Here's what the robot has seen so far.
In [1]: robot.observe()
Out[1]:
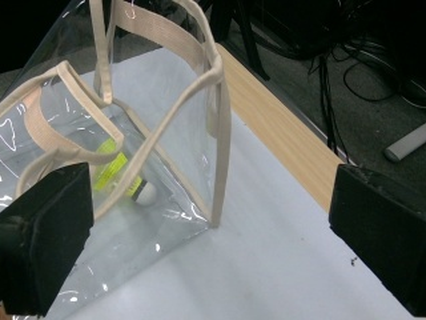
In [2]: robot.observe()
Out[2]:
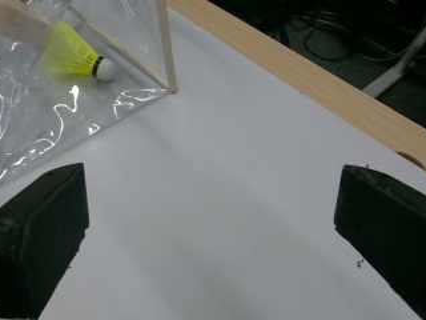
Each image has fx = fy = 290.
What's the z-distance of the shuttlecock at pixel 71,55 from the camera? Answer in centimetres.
32.5 centimetres

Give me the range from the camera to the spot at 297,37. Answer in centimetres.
160.2 centimetres

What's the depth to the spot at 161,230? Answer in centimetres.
25.4 centimetres

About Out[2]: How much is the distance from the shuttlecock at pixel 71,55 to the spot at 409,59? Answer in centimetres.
154.6 centimetres

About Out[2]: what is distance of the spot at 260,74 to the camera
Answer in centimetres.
39.1 centimetres

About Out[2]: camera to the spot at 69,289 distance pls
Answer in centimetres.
21.6 centimetres

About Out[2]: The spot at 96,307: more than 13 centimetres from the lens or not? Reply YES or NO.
YES

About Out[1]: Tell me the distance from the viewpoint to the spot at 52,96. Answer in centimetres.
27.5 centimetres

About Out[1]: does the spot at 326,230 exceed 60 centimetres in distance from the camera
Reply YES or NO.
NO

